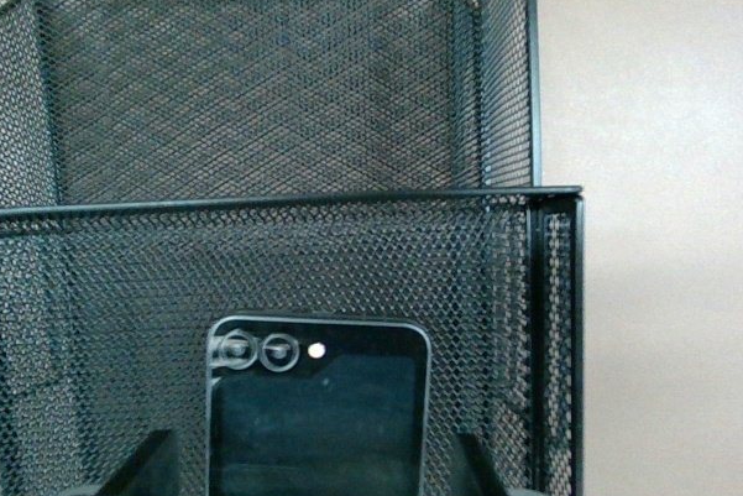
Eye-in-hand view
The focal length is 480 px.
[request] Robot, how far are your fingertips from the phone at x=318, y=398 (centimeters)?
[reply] About 1.9cm from the phone at x=318, y=398.
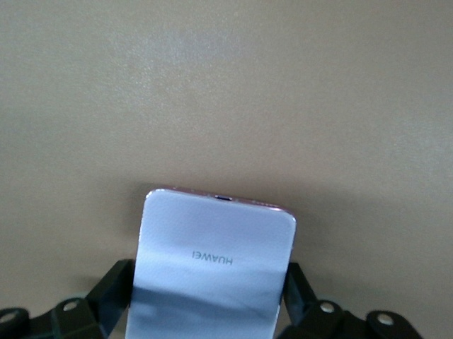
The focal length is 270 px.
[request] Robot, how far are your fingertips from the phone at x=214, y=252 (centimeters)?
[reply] About 4.1cm from the phone at x=214, y=252.
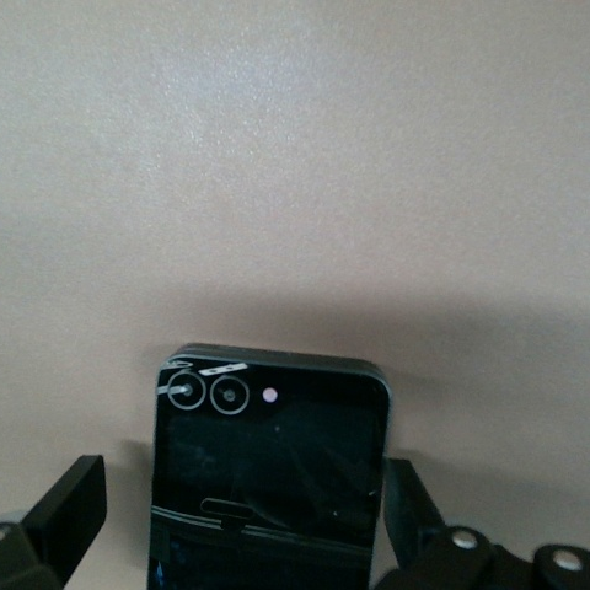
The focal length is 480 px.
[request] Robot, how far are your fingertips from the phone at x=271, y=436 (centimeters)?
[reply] About 3.1cm from the phone at x=271, y=436.
